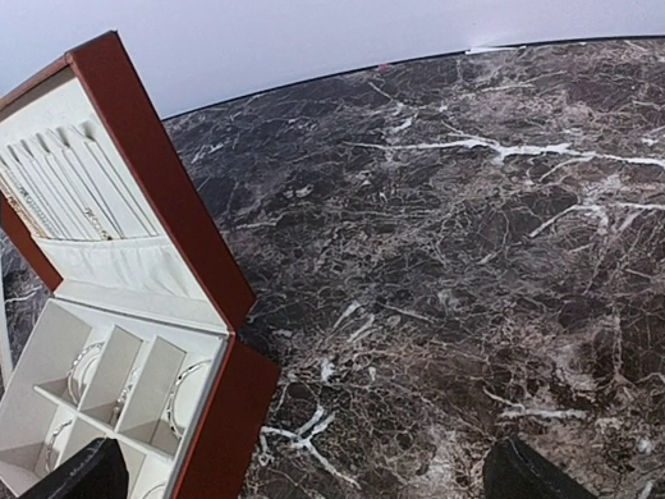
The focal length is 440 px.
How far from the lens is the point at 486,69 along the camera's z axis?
375 mm

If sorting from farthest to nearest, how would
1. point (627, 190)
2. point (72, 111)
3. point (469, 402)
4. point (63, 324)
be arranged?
point (63, 324) → point (627, 190) → point (469, 402) → point (72, 111)

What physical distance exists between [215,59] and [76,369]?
0.403m

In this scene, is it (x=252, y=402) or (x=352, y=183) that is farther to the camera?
(x=352, y=183)

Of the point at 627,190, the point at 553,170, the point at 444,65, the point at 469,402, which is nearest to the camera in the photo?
the point at 469,402

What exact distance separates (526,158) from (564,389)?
17.3 centimetres

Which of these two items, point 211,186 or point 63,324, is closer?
point 63,324

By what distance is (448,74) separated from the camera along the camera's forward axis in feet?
1.286

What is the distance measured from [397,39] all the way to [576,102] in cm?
21.5

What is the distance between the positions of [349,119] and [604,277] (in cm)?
27.1

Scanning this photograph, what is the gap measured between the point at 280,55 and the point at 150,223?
34.2cm

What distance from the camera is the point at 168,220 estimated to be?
0.197 metres

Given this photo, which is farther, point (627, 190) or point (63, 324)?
point (63, 324)

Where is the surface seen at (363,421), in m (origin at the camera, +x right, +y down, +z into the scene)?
(0.019, 0.101, 0.246)

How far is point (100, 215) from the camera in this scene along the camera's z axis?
25.4 centimetres

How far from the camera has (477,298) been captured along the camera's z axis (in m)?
0.262

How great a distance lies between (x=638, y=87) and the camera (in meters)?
0.295

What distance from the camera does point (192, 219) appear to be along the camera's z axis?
21.1 centimetres

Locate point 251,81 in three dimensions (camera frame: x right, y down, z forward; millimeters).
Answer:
(-104, -219, 536)

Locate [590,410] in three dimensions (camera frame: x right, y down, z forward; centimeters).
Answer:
(13.9, 8.5, 19.8)

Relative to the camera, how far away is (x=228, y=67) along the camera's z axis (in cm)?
52.2

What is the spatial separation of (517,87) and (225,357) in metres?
0.323

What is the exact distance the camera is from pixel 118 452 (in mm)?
91
